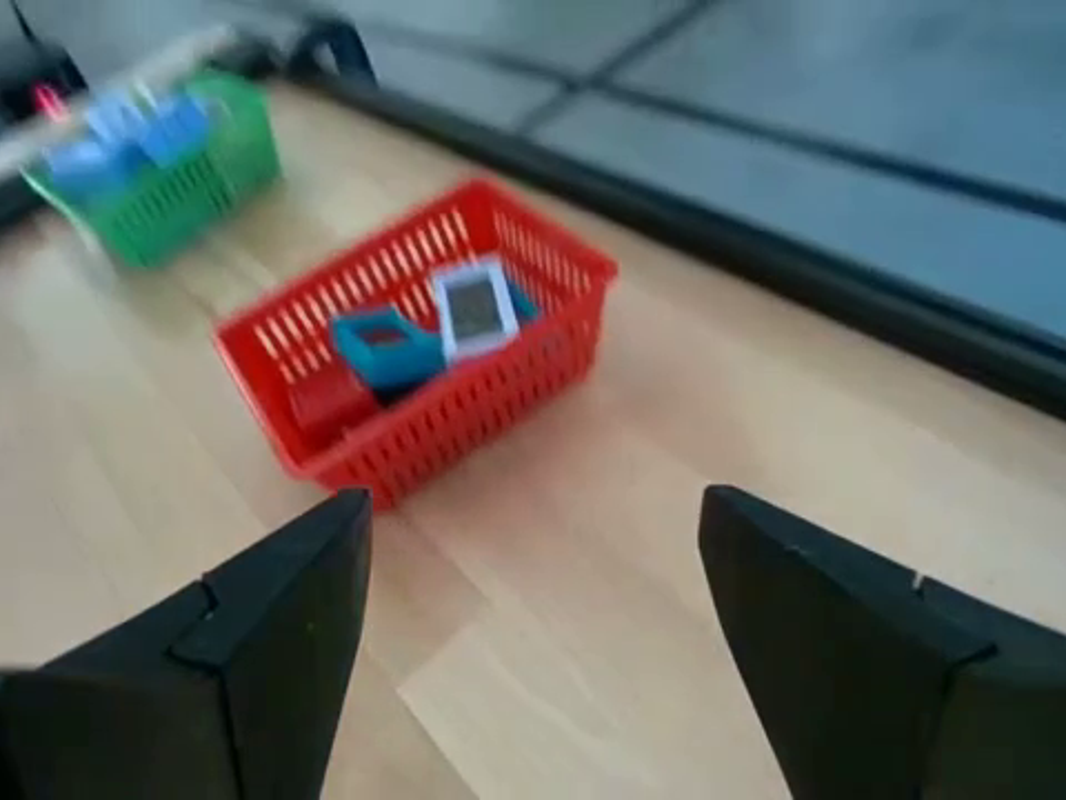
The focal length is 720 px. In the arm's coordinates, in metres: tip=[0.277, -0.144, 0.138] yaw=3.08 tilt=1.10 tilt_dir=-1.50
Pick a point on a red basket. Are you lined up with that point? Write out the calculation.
Red basket: pixel (476, 223)
Spot straight below the gripper: (634, 778)
Gap right in the picture ≈ -0.041 m
Gap up in the picture ≈ 0.246 m
Picture right, in the arm's axes = (cos(yaw), sin(yaw)) = (cos(3.08), sin(3.08)) = (-0.998, 0.062)
Picture up, in the arm's axes = (-sin(yaw), cos(yaw)) = (-0.062, -0.998)
Move = gap right × picture right + gap up × picture up = -0.041 × (-0.998, 0.062) + 0.246 × (-0.062, -0.998) = (0.026, -0.248) m
Goal = tip + move = (0.277, -0.144) + (0.026, -0.248) = (0.303, -0.392) m
Length of the move = √(0.026² + (-0.248)²) = 0.249 m
Lined up (within 0.02 m)? 0.249 ≥ 0.02, so no
